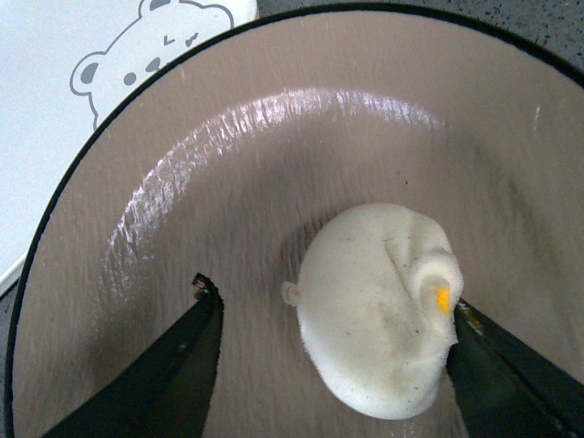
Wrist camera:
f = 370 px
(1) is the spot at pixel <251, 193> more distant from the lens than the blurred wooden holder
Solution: Not in frame.
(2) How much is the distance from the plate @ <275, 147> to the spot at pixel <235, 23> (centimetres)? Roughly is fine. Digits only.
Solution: 11
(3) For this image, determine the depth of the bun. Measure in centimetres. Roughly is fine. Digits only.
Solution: 9
